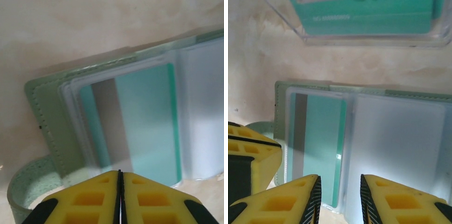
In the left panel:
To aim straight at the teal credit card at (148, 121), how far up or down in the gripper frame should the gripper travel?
Move 2.0 centimetres up.

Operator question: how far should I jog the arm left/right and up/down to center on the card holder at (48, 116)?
Move 3.6 centimetres to the left and 3.0 centimetres up.

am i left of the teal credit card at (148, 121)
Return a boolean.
True

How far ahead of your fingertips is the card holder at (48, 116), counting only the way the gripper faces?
Roughly 1.2 centimetres ahead of the tips.

